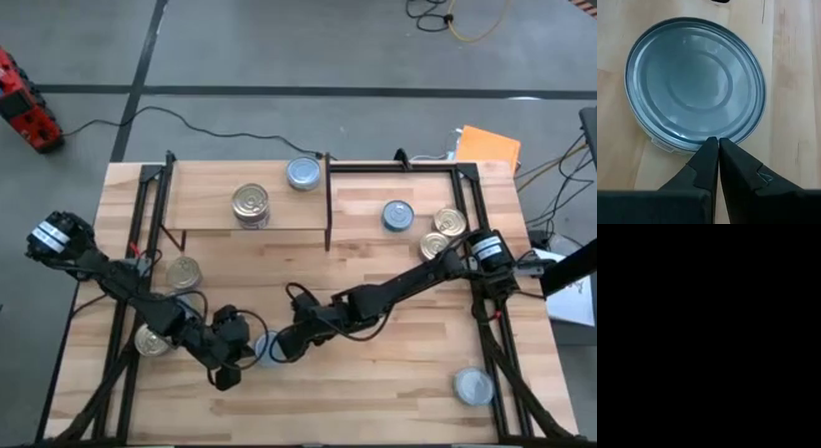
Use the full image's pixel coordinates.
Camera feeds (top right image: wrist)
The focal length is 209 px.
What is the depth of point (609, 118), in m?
0.129
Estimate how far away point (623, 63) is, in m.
0.142
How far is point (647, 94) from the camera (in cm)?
10.9
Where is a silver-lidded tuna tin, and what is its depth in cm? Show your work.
Location: (696, 89)
Endpoints: (627, 97), (760, 69)
Span in the image = sqrt((760 - 627)**2 + (97 - 69)**2) = 136 px
Physical span ~ 7.9 cm
Distance = focal length * physical span / span in the image = 209 * 7.9 / 136 = 12.1 cm
